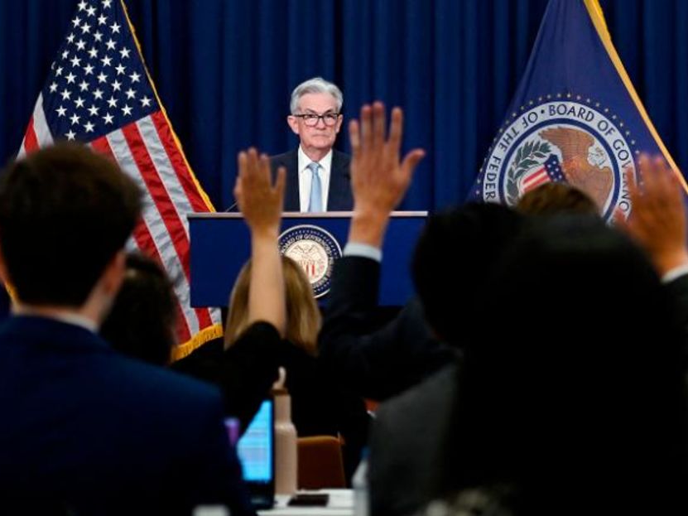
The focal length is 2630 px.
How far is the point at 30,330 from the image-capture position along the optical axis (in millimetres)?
3741

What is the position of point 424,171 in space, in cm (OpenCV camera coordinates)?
(50, -53, 1629)

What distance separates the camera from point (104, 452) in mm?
3634

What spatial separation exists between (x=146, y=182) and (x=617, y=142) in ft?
9.25

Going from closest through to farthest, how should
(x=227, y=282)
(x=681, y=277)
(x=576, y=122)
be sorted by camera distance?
(x=681, y=277)
(x=227, y=282)
(x=576, y=122)

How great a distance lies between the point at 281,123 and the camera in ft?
53.8

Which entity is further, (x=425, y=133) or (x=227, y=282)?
(x=425, y=133)

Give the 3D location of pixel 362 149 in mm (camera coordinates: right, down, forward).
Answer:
(38, -223, 5415)

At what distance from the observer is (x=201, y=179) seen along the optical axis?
1649cm

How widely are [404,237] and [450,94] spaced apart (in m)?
5.81

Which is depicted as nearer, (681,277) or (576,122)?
(681,277)

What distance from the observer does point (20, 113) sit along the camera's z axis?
54.6ft

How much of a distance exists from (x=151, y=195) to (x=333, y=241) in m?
5.27

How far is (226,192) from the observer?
53.3ft

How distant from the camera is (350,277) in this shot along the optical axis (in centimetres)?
538

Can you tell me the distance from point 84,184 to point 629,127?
1203cm

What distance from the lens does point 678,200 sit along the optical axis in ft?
15.4

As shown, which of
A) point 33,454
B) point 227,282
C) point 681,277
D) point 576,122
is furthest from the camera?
point 576,122

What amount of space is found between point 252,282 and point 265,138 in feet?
36.1

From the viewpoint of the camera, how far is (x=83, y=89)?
16038 mm

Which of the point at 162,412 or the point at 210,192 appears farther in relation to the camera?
the point at 210,192

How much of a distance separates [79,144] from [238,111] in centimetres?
1230

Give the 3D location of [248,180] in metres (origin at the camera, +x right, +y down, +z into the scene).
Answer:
(-0.20, -0.16, 5.54)
